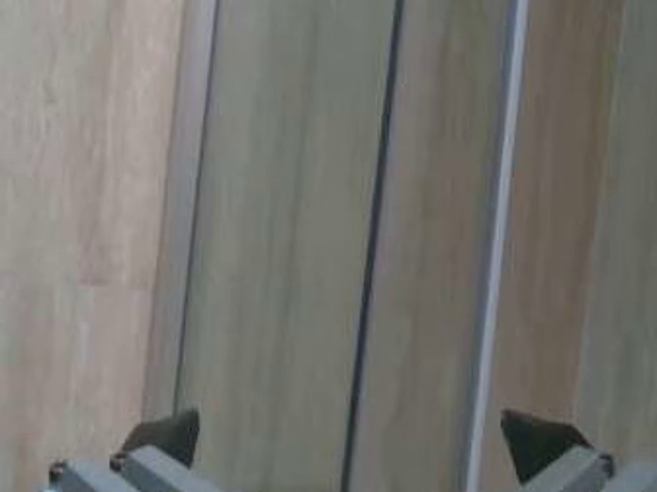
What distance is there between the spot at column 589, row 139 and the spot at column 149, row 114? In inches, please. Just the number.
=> 33.6
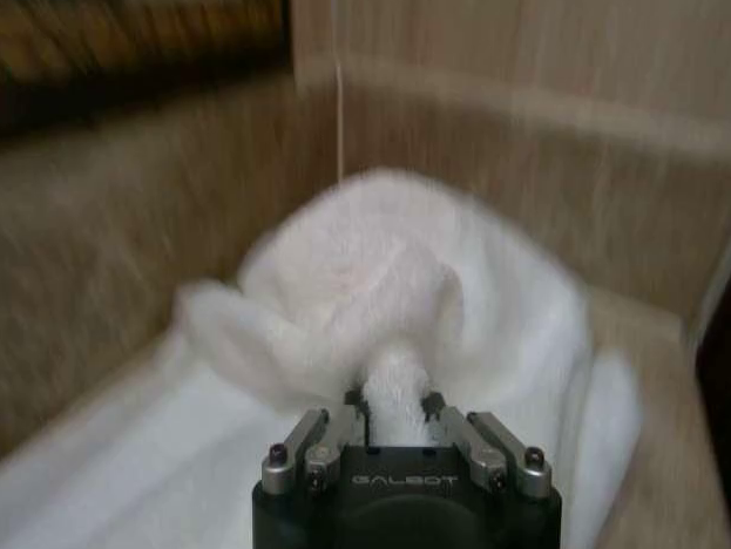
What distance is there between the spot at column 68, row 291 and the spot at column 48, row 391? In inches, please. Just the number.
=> 1.8
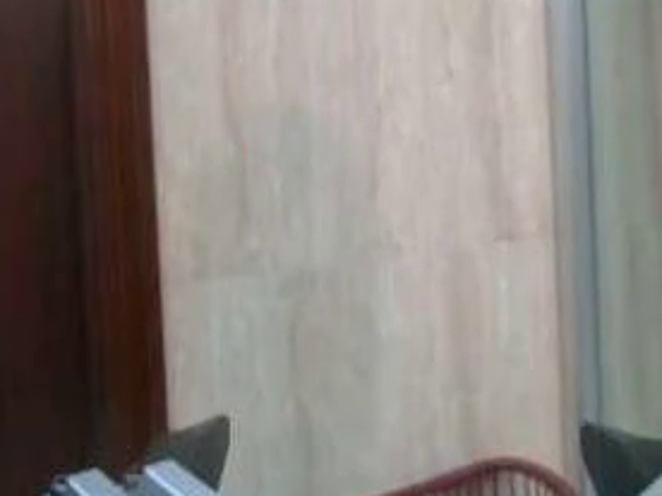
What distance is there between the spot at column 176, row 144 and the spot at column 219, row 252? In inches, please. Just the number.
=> 3.9
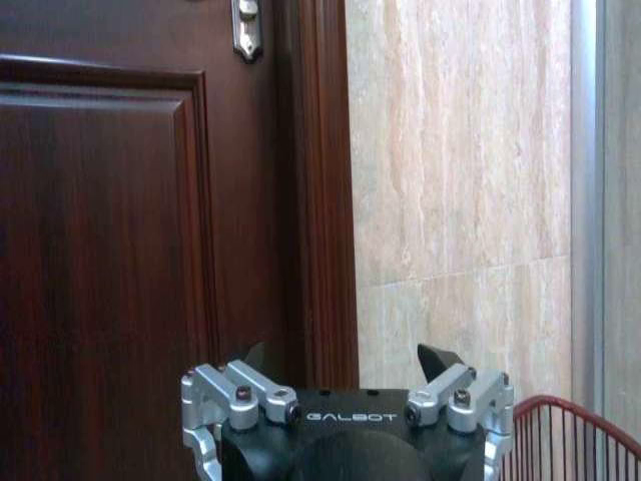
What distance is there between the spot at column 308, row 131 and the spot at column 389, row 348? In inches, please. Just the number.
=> 11.0
